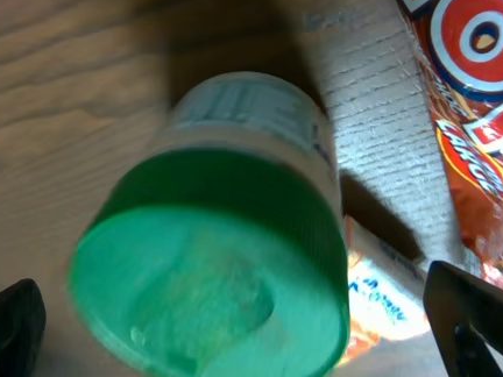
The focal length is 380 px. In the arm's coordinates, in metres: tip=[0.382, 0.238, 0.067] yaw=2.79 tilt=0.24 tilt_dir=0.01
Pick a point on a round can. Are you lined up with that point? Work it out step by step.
Round can: at (207, 276)
Where the gripper would land: (222, 304)
Gap right in the picture ≈ -0.001 m
Gap up in the picture ≈ 0.018 m
Picture right, in the arm's axes = (cos(yaw), sin(yaw)) = (cos(2.79), sin(2.79)) = (-0.939, 0.344)
Picture up, in the arm's axes = (-sin(yaw), cos(yaw)) = (-0.344, -0.939)
Move = gap right * picture right + gap up * picture up = -0.001 * (-0.939, 0.344) + 0.018 * (-0.344, -0.939) = (-0.005, -0.017) m
Target = tip + move = (0.382, 0.238) + (-0.005, -0.017) = (0.377, 0.221) m
Distance to move = sqrt((-0.005)^2 + (-0.017)^2) = 0.018 m
Lined up (within 0.02 m)? 0.018 < 0.02, so yes
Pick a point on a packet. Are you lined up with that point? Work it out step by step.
Packet: at (491, 9)
Where the gripper would land: (222, 304)
Gap right in the picture ≈ 0.058 m
Gap up in the picture ≈ 0.065 m
Picture right, in the arm's axes = (cos(yaw), sin(yaw)) = (cos(2.79), sin(2.79)) = (-0.939, 0.344)
Picture up, in the arm's axes = (-sin(yaw), cos(yaw)) = (-0.344, -0.939)
Move = gap right * picture right + gap up * picture up = 0.058 * (-0.939, 0.344) + 0.065 * (-0.344, -0.939) = (-0.077, -0.041) m
Target = tip + move = (0.382, 0.238) + (-0.077, -0.041) = (0.305, 0.197) m
Distance to move = sqrt((-0.077)^2 + (-0.041)^2) = 0.087 m
Lined up (within 0.02 m)? 0.087 >= 0.02, so no
